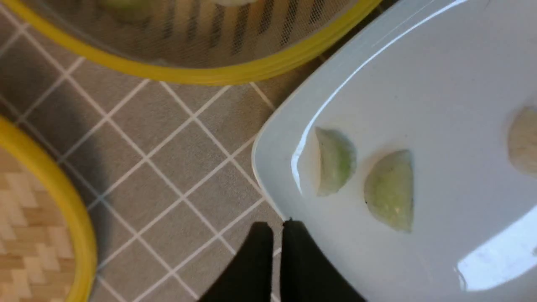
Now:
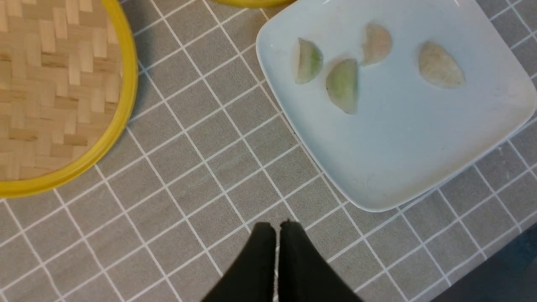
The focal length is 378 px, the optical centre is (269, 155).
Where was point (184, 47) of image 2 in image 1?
[148, 157]
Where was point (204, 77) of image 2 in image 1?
[185, 197]
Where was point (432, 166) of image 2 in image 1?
[521, 288]
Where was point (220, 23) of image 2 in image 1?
[193, 115]
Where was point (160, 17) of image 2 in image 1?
[102, 117]
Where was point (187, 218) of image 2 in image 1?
out of view
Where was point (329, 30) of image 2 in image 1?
[363, 107]
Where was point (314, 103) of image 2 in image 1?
[347, 221]
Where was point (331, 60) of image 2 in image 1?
[369, 155]
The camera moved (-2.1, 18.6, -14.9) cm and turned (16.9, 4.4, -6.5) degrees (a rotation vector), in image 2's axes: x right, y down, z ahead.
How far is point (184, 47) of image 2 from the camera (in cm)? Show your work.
In image 1: (148, 157)
Lens distortion: small
Corrected for the turn = (148, 157) rotated by (-16.9, -4.4, 6.5) degrees = (103, 257)
Shift in y = 257 - 47 = 210 px
Pixels from centre = 257 - 155 = 102 px
Depth = (focal length · move down - pixels from centre · move ahead) / shift = (378 · 18.6 - 102 · (-14.9)) / 210 = (7030.8 - (-1519.8)) / 210 = 8550.6 / 210 = 40.7 cm
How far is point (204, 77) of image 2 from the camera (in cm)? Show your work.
In image 1: (185, 197)
Lens distortion: small
Corrected for the turn = (185, 197) rotated by (-16.9, -4.4, 6.5) degrees = (134, 306)
Shift in y = 306 - 77 = 229 px
Pixels from centre = 306 - 155 = 151 px
Depth = (focal length · move down - pixels from centre · move ahead) / shift = (378 · 18.6 - 151 · (-14.9)) / 229 = (7030.8 - (-2249.9)) / 229 = 9280.7 / 229 = 40.5 cm
